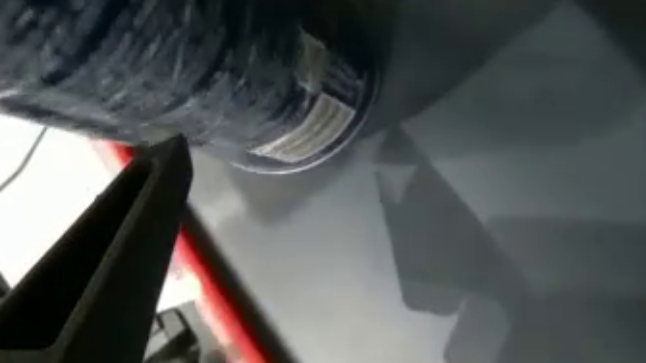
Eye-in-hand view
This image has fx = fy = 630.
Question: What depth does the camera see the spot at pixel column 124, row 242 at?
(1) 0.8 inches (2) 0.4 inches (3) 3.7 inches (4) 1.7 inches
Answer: 3

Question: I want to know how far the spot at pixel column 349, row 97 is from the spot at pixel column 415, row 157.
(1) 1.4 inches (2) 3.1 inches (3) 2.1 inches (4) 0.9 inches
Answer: 1

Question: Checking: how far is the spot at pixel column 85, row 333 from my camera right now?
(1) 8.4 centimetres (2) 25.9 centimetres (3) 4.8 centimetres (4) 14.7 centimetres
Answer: 1

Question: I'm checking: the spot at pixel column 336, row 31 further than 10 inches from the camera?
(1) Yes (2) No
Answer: 2

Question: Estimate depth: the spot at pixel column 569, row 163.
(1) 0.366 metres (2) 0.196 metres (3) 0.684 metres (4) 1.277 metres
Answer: 2

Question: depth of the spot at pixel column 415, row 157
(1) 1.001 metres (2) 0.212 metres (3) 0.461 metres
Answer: 2

